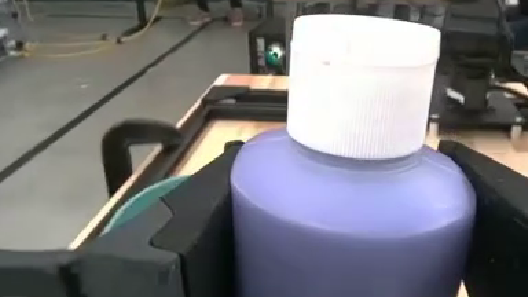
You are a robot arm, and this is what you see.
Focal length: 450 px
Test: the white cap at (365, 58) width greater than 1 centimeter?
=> yes
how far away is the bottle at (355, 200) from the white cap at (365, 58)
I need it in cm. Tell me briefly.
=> Looks like 2.3 centimeters.
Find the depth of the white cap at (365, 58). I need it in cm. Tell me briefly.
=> It's about 7.3 centimeters away.
